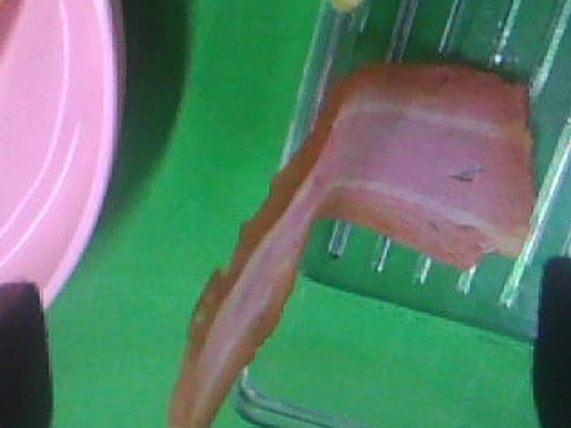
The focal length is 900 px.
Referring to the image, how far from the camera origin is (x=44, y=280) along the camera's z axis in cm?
21.4

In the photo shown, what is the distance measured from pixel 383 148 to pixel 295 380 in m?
0.08

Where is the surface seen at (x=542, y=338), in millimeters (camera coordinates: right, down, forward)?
(33, 16, 119)

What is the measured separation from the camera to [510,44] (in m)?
0.20

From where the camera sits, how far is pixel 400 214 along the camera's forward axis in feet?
0.70

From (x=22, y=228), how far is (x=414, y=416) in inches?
4.52

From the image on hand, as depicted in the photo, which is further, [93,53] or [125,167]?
[125,167]

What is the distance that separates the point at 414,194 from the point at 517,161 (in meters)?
0.03

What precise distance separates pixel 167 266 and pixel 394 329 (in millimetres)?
62

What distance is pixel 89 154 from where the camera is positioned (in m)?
0.21

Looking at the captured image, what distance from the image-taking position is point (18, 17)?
0.21 metres

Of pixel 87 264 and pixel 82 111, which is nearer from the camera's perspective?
pixel 82 111

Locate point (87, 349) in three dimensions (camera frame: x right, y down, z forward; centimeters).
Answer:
(-5.5, 3.7, 25.8)

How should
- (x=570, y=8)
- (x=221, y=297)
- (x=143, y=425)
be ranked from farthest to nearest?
(x=143, y=425) > (x=570, y=8) > (x=221, y=297)

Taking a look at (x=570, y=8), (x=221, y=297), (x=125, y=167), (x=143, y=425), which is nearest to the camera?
(x=221, y=297)

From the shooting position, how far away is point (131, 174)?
233 millimetres

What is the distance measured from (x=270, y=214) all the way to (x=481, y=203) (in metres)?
0.08

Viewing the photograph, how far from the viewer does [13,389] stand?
0.11 metres

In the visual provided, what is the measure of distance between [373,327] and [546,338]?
12.7 cm

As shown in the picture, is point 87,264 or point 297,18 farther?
point 87,264

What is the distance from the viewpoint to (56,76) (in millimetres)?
216

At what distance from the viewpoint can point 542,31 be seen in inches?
8.00

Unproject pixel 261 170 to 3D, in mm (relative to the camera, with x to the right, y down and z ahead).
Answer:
(-6, -11, 228)
